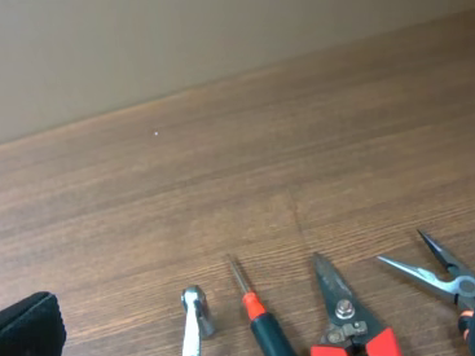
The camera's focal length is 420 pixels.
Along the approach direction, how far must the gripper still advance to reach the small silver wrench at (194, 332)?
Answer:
Close to 0.12 meters.
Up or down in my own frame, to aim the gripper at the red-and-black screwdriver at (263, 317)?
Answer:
Move the gripper down.
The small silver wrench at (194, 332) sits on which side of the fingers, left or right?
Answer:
Left, that's it.
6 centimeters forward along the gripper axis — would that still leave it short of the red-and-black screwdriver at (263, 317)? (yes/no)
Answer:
yes
